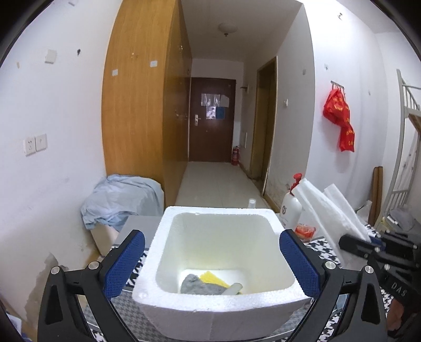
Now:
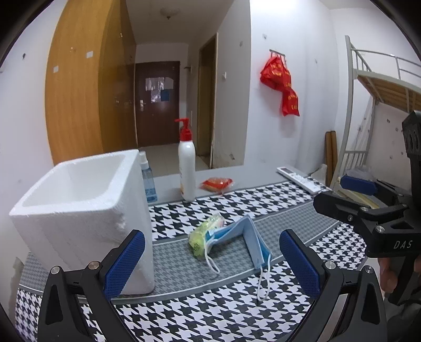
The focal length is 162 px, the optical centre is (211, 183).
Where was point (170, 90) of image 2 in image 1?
[225, 108]
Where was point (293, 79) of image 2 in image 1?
[351, 114]
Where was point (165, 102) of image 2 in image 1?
[220, 120]
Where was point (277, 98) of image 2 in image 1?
[336, 132]
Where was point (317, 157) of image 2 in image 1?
[364, 193]
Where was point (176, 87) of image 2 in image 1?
[232, 106]
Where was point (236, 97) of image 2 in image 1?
[298, 127]
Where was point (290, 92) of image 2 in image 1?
[348, 127]
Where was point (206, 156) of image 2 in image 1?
[257, 180]
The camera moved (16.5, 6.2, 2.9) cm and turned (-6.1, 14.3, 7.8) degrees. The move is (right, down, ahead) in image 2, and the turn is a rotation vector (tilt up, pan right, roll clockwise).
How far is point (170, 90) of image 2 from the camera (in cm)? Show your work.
Same point in image 1: (225, 108)
Lens distortion: too large to triangulate
Estimated depth ~ 319.7 cm
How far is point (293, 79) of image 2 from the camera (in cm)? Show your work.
Same point in image 1: (351, 114)
Lens distortion: too large to triangulate
Estimated depth ~ 127.5 cm
